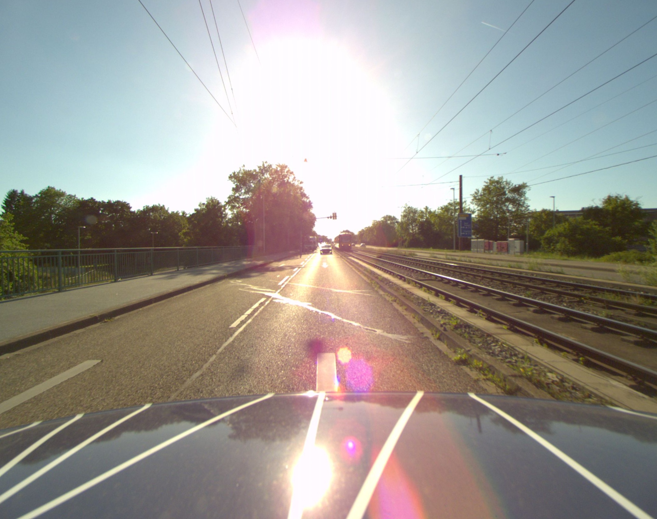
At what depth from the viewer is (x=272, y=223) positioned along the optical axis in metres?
48.2

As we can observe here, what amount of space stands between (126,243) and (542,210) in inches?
3532

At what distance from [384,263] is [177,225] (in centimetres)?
6851

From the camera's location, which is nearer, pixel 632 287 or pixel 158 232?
pixel 632 287

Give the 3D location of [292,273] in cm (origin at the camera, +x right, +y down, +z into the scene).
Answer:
(-208, 79, 1660)

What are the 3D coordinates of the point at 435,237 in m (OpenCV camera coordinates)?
(28.69, -6.21, 78.98)

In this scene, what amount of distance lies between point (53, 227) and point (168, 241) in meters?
22.0

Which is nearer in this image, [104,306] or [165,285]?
[104,306]

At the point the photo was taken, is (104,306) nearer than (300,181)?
Yes

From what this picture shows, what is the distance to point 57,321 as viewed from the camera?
20.3 feet

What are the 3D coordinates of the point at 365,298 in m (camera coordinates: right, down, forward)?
(1.10, 1.17, 8.79)

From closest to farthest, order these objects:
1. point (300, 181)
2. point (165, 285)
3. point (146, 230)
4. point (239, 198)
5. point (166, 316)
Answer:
point (166, 316) < point (165, 285) < point (239, 198) < point (300, 181) < point (146, 230)

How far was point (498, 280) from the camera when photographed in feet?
41.6

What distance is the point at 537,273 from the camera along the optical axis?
45.2 ft

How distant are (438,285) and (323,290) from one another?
458cm

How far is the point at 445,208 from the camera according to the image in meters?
65.5

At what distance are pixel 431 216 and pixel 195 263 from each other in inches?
2326

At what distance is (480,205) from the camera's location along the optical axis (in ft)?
181

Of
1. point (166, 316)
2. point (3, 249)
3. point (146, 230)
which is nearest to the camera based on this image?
point (166, 316)

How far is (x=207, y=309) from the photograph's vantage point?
773cm

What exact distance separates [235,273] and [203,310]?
830 centimetres

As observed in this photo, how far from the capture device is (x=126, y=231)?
68.2 metres

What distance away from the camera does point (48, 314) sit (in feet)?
22.1
